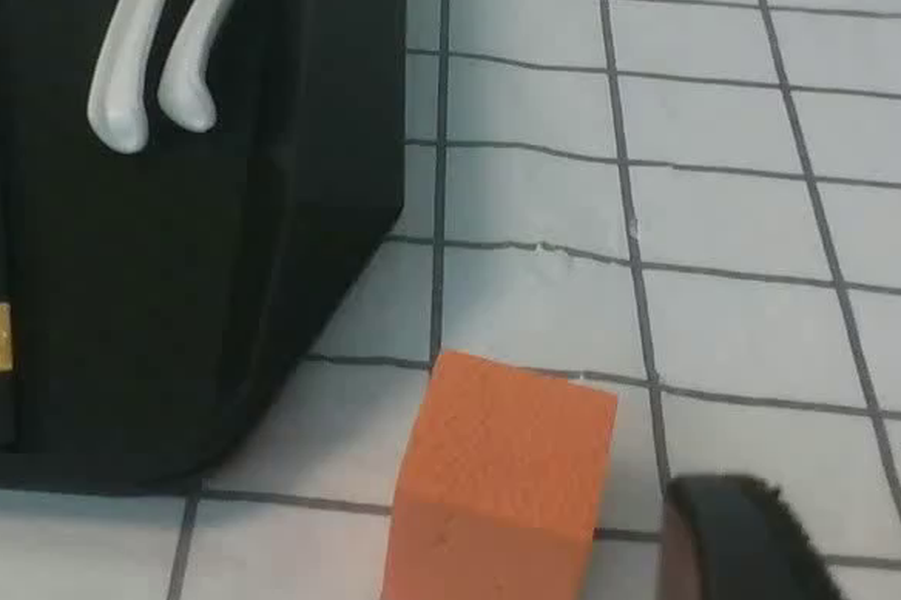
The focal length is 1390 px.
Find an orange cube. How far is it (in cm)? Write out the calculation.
Pixel: (505, 497)
Edges: (398, 475), (597, 525)
Apparent span = sqrt((597 - 398)**2 + (525 - 475)**2) = 205 px
Real span ~ 3.3 cm
Distance = focal length * real span / apparent span = 1390 * 3.3 / 205 = 22.4 cm
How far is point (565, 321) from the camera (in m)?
0.300
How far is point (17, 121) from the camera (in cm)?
34.2
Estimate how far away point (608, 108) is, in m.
0.355
